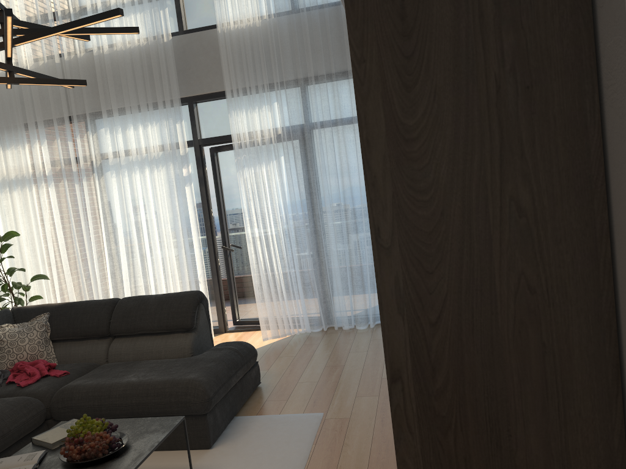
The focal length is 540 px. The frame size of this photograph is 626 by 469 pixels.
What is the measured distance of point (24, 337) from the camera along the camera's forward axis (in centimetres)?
381

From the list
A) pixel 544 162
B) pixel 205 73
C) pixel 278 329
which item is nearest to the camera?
pixel 544 162

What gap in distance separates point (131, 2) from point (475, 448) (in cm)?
568

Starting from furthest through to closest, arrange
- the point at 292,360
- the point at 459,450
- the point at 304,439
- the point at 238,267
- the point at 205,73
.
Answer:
the point at 238,267 → the point at 205,73 → the point at 292,360 → the point at 304,439 → the point at 459,450

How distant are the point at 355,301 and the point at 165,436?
2.92 m

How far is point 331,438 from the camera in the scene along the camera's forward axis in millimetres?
3040

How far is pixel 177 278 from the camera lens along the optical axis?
5577 mm

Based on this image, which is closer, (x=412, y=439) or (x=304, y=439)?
(x=412, y=439)

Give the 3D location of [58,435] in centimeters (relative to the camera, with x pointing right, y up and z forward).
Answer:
(-121, -96, 259)

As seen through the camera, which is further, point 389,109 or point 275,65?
point 275,65

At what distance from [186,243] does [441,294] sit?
491 cm

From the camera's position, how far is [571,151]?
729 millimetres

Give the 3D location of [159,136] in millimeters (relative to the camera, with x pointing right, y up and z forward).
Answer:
(-1556, 997, 5510)

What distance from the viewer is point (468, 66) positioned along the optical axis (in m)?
0.74

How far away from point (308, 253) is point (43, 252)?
286cm

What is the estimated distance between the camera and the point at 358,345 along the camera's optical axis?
186 inches

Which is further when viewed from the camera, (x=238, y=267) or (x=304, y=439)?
(x=238, y=267)

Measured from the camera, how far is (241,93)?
5204 mm

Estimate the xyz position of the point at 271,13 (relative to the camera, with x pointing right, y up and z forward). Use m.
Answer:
(-0.40, 2.12, 5.20)

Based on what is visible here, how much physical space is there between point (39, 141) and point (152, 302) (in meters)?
2.93

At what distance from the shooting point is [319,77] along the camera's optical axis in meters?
5.09

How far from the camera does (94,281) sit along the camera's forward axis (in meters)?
5.69

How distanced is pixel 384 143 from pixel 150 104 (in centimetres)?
508
